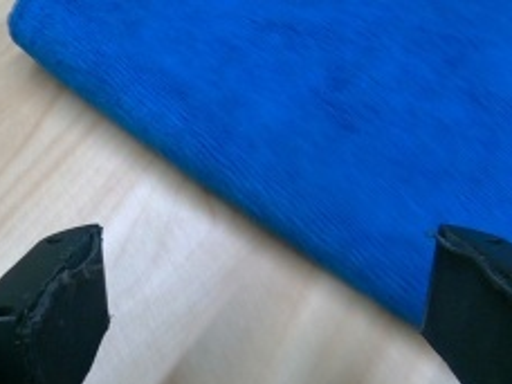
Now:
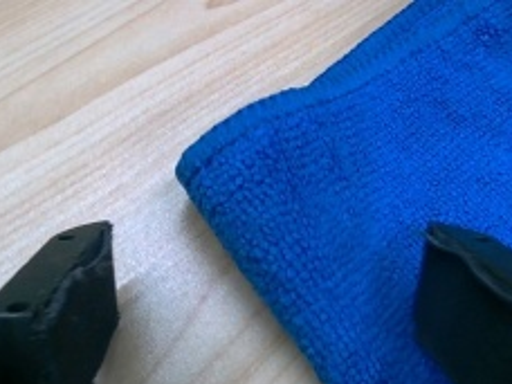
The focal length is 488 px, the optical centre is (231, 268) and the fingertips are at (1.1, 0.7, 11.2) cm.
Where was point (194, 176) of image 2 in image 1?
[19, 20]
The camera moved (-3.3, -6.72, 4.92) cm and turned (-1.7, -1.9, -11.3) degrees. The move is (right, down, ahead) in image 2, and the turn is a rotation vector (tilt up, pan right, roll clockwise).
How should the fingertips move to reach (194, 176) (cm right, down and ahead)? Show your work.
In image 1: (19, 20)
Lens distortion: small
With the camera's turn undone = (19, 20) rotated by (1.7, 1.9, 11.3) degrees = (89, -31)
Parallax in y = -31 - 176 = -207 px
Pixels from centre = -31 - 268 = -299 px
Depth = (focal length * move down - pixels from centre * move ahead) / parallax = (488 * (-6.72) - (-299) * 4.92) / (-207) = (-3279.36 - (-1471.08)) / (-207) = -1808.28 / (-207) = 8.7 cm
Right of the camera = (x - centre x) * depth / focal length = (194 - 231) * 8.7 / 488 = -0.7 cm
Down from the camera = (y - centre y) * depth / focal length = (176 - 268) * 8.7 / 488 = -1.6 cm
Offset = (right, down, depth) - fingertips = (-0.7, -1.6, 8.7) - (1.1, 0.7, 11.2) = (-1.8, -2.3, -2.5) cm
Between the fingers? no
